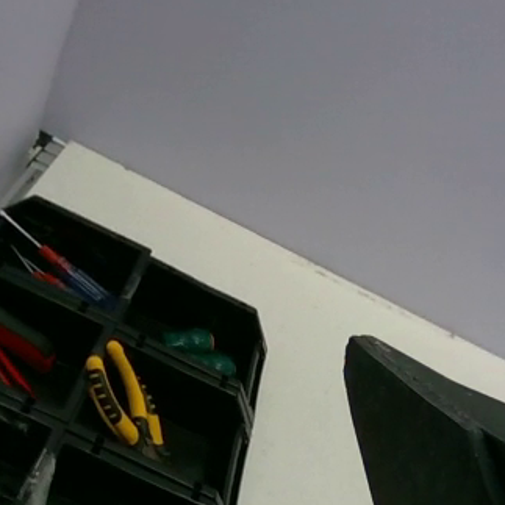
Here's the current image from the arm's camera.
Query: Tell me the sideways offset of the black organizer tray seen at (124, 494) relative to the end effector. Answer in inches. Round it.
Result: Probably 2 inches to the left.
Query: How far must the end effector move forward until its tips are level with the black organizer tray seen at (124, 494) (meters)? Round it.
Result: Approximately 0.10 meters.
